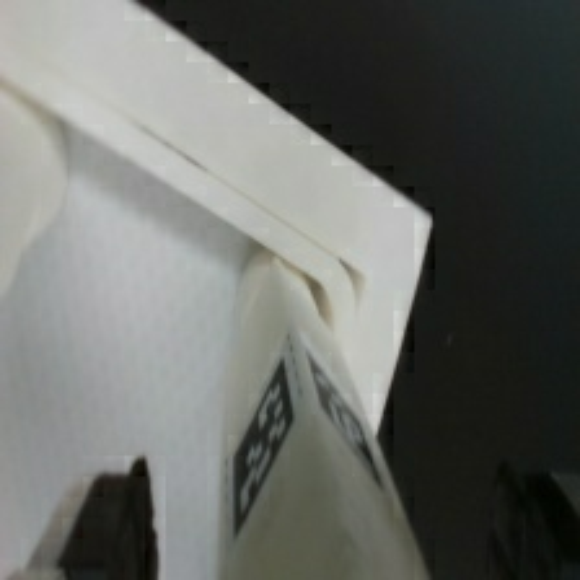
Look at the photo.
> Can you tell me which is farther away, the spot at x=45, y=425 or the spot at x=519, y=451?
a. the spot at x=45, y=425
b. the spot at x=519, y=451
b. the spot at x=519, y=451
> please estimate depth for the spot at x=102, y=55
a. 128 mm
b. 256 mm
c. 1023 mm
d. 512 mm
a. 128 mm
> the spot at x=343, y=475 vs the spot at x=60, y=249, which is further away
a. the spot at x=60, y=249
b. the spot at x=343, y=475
a. the spot at x=60, y=249
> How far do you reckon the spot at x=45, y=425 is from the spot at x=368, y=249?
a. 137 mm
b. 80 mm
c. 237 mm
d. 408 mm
a. 137 mm
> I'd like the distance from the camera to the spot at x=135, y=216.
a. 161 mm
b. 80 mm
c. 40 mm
a. 161 mm
